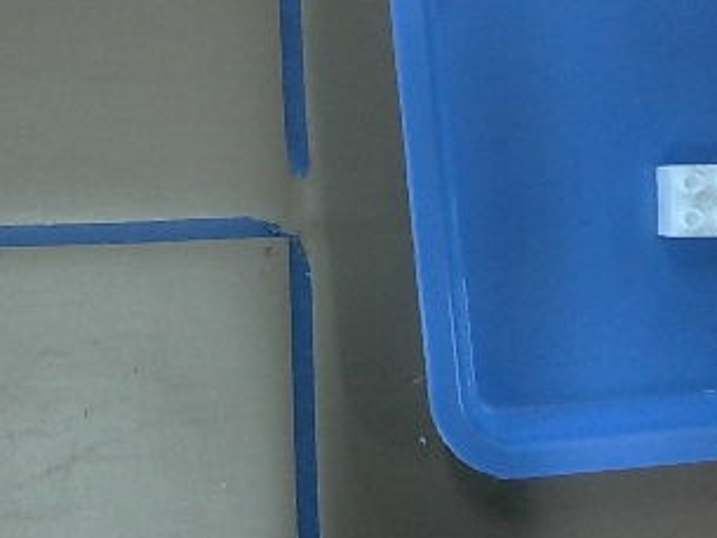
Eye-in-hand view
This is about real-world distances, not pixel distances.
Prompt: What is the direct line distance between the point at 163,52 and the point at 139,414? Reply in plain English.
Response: ~17.0 centimeters

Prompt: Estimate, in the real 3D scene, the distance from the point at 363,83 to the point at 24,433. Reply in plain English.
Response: That's roughly 22.8 centimeters.

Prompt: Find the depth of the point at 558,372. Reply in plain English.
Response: Close to 52.0 centimeters.

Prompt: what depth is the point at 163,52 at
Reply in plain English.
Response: The camera is 50.0 centimeters from the point at 163,52.

